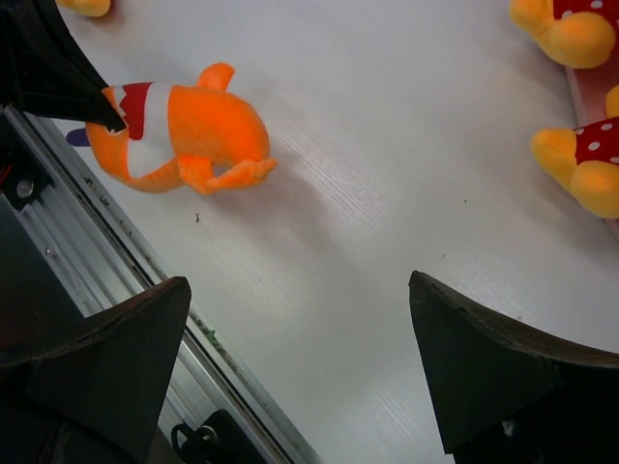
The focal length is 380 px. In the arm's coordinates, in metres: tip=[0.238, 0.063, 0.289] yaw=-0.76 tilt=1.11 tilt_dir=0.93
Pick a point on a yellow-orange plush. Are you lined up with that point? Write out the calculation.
Yellow-orange plush: pixel (574, 31)
Spot straight below the gripper: (368, 306)
Gap right in the picture ≈ 0.187 m
Gap up in the picture ≈ 0.211 m
Picture right, in the arm's axes = (cos(yaw), sin(yaw)) = (cos(-0.76), sin(-0.76)) = (0.725, -0.689)
Picture up, in the arm's axes = (-sin(yaw), cos(yaw)) = (0.689, 0.725)
Move = gap right × picture right + gap up × picture up = 0.187 × (0.725, -0.689) + 0.211 × (0.689, 0.725) = (0.281, 0.024) m
Goal = tip + move = (0.238, 0.063) + (0.281, 0.024) = (0.519, 0.087) m
Length of the move = √(0.281² + 0.024²) = 0.282 m
Lined up (within 0.02 m)? 0.282 ≥ 0.02, so no
